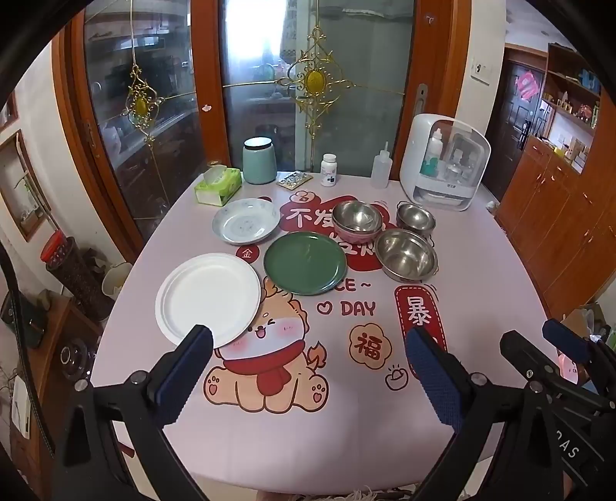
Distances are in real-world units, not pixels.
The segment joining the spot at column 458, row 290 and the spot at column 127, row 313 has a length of 76 cm.
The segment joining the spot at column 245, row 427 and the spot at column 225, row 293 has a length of 26 cm.
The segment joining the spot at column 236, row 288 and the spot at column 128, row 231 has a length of 110 cm.
